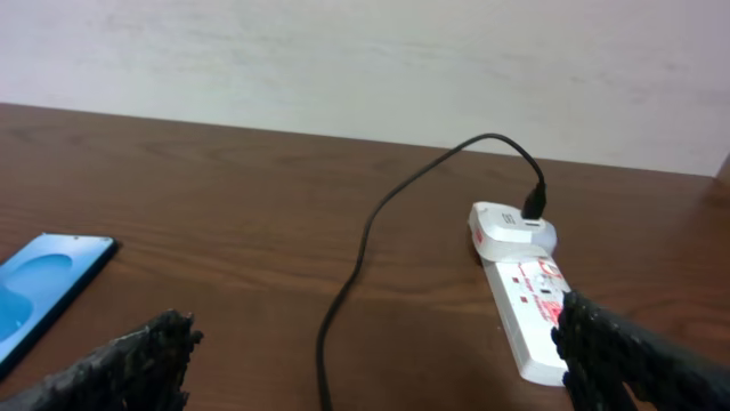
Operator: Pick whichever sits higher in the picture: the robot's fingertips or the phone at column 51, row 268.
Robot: The phone at column 51, row 268 is higher in the picture.
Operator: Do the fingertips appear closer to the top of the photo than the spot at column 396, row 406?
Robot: Yes.
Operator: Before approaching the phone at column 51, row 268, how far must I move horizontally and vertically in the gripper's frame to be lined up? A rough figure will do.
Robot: You'd move 26 centimeters left and 10 centimeters down.
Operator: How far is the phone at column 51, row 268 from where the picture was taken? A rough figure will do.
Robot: I'd say 30 centimeters.
